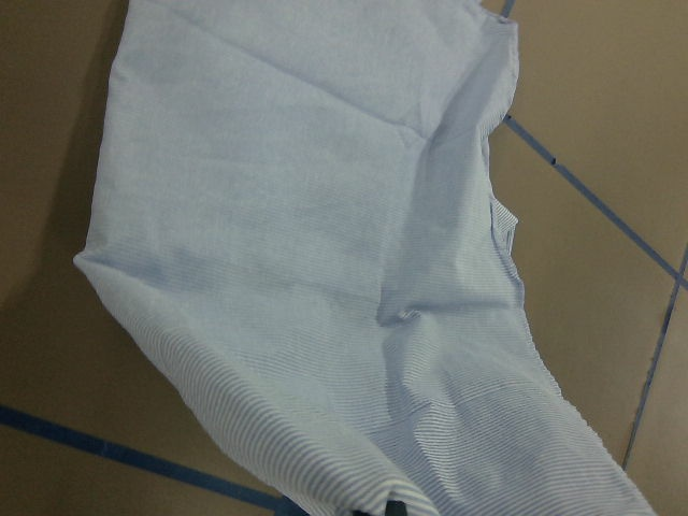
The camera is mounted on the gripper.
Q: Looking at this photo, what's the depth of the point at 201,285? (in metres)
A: 0.327 metres
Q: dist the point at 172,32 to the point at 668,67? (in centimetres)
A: 60.4 centimetres
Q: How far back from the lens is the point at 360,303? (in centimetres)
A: 38.5 centimetres
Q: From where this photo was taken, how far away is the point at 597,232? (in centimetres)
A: 55.4 centimetres
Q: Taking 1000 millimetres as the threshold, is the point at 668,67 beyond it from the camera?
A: No
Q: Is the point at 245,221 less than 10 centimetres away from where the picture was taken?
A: No
